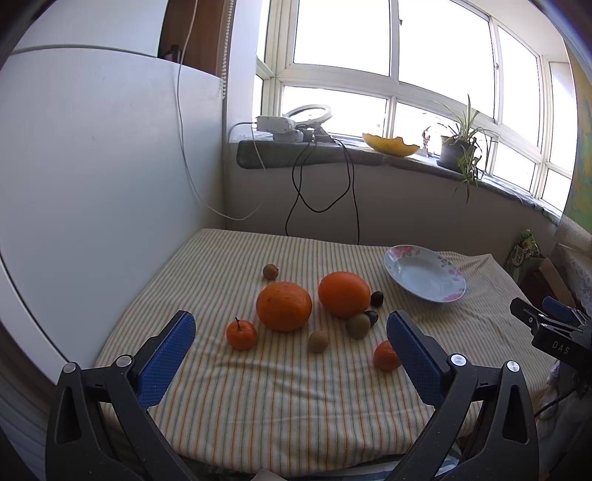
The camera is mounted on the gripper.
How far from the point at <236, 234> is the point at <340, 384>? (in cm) 38.3 cm
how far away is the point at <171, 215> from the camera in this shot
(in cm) 40.7 cm
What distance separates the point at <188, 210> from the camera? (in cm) 47.0 cm
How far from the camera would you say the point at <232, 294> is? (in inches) 13.5 in
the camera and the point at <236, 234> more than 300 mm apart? yep
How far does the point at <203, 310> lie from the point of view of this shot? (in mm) 304 mm
